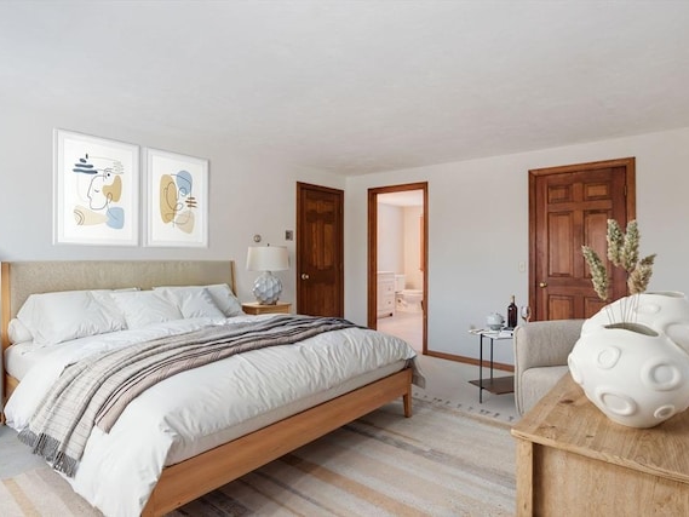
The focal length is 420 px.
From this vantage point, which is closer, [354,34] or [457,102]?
[354,34]

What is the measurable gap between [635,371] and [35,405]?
2.65 meters

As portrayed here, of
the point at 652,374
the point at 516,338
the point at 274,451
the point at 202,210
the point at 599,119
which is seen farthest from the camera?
the point at 202,210

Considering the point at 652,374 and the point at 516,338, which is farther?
the point at 516,338

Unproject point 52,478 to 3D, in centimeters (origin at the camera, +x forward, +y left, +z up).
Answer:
(225, 157, -119)

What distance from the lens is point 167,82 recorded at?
2.78 m

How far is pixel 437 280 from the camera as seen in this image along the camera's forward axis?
5.29 m

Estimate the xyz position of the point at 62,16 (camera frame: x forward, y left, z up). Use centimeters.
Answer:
(199, 134, 115)

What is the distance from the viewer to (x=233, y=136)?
4.06 meters

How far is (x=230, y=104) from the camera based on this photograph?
319cm

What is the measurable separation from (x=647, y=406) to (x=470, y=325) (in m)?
4.02

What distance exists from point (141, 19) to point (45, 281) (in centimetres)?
220

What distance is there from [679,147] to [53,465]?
509 centimetres

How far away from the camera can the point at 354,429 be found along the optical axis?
2996 millimetres

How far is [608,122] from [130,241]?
4.27 metres

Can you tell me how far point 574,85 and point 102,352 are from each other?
335 centimetres

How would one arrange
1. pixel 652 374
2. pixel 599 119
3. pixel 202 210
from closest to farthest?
pixel 652 374 < pixel 599 119 < pixel 202 210

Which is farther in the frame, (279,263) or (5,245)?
(279,263)

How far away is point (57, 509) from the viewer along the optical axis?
78.0 inches

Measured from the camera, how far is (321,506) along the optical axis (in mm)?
2064

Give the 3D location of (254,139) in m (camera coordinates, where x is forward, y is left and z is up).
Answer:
(4.17, 0.88, 1.17)

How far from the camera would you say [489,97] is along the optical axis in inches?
120

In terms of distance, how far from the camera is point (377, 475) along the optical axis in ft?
7.75
